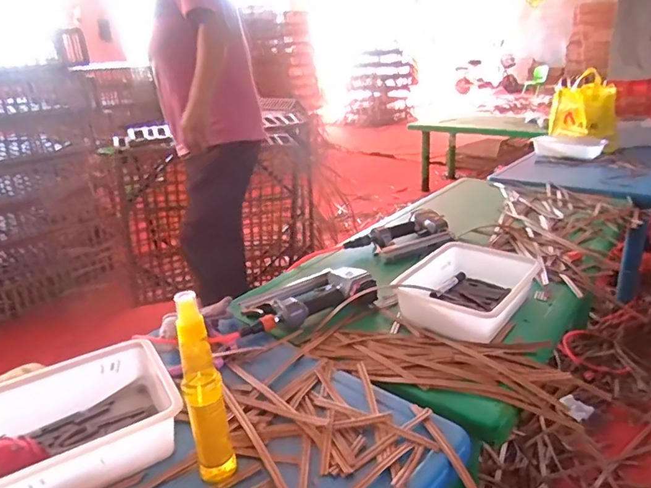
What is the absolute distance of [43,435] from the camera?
654mm

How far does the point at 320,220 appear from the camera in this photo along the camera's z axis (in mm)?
1998

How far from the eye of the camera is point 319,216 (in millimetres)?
1986

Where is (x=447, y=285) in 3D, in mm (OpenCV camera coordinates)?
(247, 84, 977)

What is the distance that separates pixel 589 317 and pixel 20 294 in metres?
2.121

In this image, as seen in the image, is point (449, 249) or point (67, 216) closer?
point (449, 249)

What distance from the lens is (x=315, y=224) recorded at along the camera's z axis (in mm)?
2002

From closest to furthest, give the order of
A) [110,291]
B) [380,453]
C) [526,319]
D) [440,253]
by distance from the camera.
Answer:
1. [380,453]
2. [526,319]
3. [440,253]
4. [110,291]

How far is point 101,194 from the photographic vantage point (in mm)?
2010

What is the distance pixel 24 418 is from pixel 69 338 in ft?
4.099

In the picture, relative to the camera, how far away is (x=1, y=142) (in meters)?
1.746

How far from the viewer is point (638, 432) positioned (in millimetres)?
1197

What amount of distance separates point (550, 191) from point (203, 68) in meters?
1.167

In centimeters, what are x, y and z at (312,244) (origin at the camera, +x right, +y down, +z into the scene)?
(-5.1, 0.1, 204.4)

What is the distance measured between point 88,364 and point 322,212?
135.1 cm

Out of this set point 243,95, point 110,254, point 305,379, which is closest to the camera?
point 305,379

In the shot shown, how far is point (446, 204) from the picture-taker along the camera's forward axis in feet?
4.609

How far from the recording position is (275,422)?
25.38 inches

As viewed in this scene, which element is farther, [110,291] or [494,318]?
[110,291]

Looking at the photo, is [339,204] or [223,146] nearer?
[223,146]

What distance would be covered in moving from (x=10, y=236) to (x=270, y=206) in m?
0.960

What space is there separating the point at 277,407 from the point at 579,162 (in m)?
1.897

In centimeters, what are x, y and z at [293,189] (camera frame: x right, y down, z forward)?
(-11.9, -20.7, 186.2)
